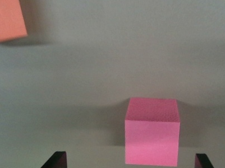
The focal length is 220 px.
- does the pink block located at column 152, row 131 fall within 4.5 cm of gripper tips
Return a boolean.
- false
